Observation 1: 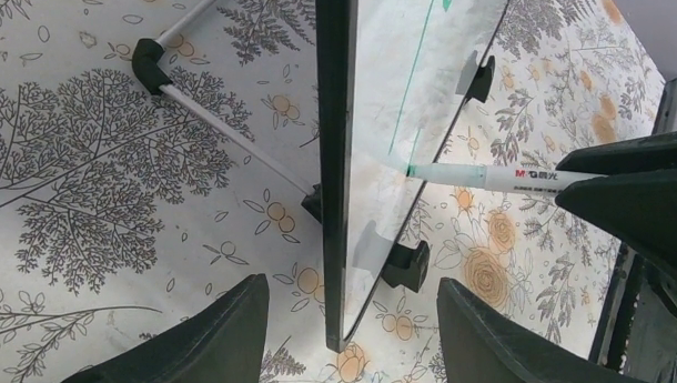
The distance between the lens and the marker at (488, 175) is 7.0in.
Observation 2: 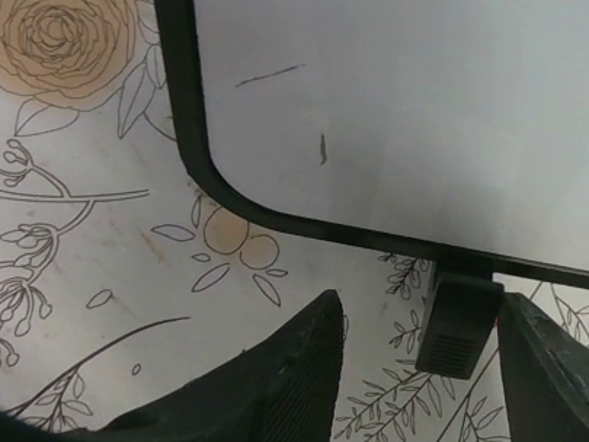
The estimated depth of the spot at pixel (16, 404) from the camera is 6.6in.
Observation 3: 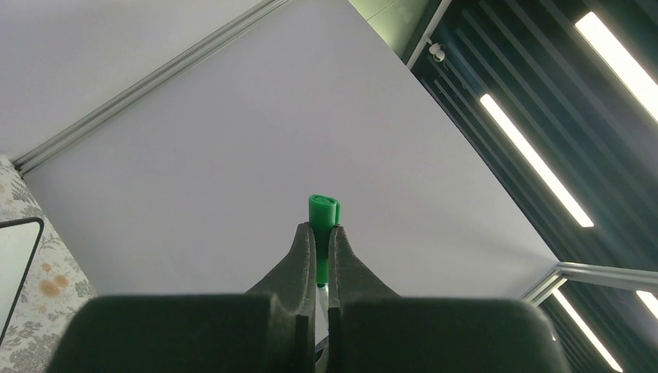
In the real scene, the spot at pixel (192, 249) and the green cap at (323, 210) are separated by 30.7in, point to point.
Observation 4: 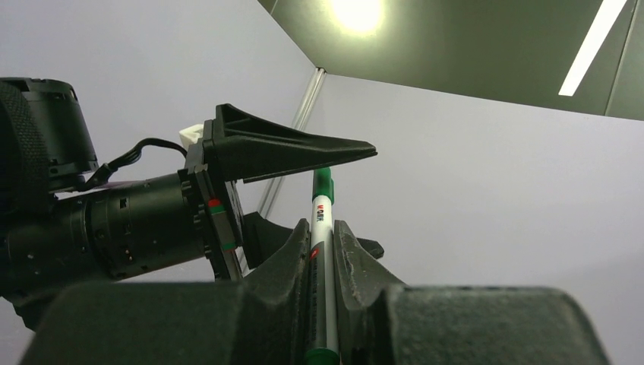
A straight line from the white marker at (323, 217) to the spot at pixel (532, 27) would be 56.4in long.
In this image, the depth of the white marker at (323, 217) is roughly 5.5in.
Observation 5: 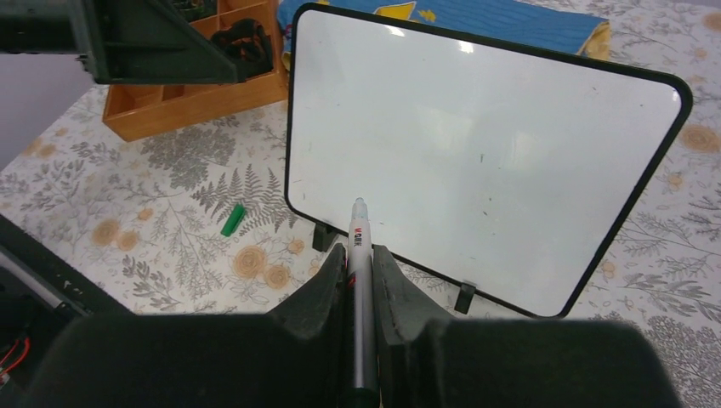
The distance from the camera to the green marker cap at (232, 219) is 17.5in.
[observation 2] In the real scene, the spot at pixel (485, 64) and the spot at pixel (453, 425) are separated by 4.0in, point to point.
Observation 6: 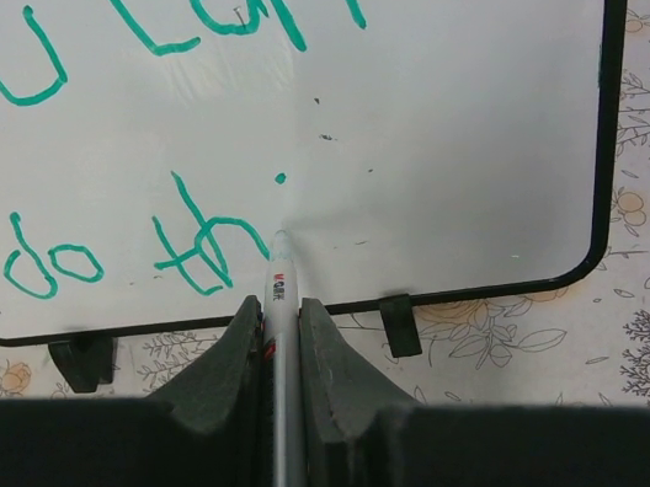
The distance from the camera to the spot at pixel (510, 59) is 6.5in.
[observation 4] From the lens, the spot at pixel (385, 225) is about 31.7in away.
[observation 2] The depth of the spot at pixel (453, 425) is 6.2in.
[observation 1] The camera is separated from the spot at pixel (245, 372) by 4.5in.
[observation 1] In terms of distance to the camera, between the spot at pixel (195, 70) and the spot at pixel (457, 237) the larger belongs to the spot at pixel (457, 237).
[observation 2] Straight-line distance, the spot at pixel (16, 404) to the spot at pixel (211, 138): 3.7in.
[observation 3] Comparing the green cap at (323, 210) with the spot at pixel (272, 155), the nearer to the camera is the green cap at (323, 210).
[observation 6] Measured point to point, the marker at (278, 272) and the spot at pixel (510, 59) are 3.8in apart.
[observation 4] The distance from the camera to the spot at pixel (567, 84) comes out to 48.0in.
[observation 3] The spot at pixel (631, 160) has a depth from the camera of 79.2in.
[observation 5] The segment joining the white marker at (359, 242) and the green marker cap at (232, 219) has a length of 13.5in.
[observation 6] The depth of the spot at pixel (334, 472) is 2.2in.
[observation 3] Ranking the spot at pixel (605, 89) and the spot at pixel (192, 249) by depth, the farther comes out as the spot at pixel (605, 89).
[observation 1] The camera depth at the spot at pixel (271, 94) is 10.1in.
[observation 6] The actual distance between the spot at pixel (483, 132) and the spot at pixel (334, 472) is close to 5.8in.
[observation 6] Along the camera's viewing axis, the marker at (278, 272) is 6.6in out.
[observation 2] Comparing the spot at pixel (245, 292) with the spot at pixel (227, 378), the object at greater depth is the spot at pixel (245, 292).
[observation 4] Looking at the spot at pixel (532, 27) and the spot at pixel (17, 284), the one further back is the spot at pixel (532, 27).
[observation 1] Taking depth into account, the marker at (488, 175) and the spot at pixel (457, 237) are 4.8in apart.
